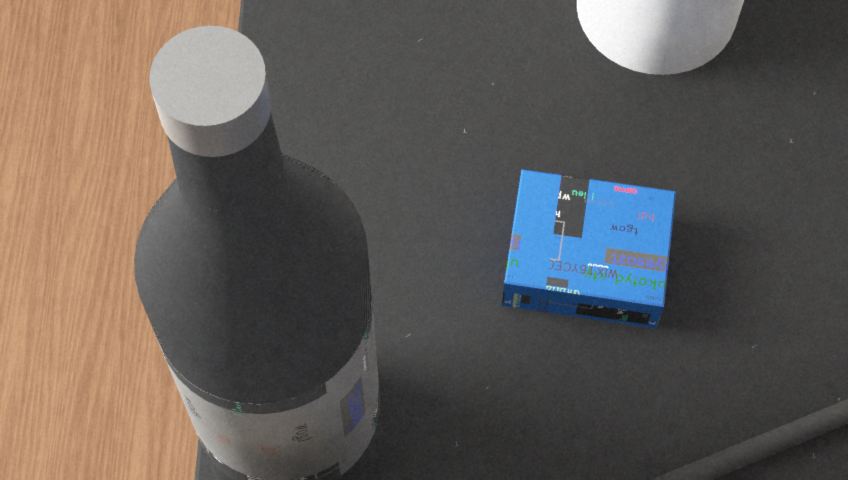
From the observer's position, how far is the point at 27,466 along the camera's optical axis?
165.9cm

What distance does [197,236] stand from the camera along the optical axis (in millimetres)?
468

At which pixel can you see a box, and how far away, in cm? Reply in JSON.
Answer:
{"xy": [589, 249], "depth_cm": 69.2}

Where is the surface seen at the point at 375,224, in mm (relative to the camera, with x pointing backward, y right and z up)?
(-727, -22, 7)

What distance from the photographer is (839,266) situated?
2.355ft

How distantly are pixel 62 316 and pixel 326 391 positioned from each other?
4.066ft

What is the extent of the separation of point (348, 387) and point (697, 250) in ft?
0.742

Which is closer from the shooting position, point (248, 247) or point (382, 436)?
point (248, 247)

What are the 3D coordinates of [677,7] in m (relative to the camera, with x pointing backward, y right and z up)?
(-0.707, 0.113, 0.103)

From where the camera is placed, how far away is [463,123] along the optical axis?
29.47 inches

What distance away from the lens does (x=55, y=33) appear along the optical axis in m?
1.880

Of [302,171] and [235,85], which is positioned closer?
[235,85]

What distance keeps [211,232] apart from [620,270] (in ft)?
0.880

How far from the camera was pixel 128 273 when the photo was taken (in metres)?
1.751

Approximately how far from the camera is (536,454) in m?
0.681

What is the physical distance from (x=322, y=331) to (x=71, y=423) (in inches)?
48.67

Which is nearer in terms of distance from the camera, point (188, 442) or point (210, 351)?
point (210, 351)

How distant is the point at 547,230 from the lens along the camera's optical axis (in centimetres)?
69.5
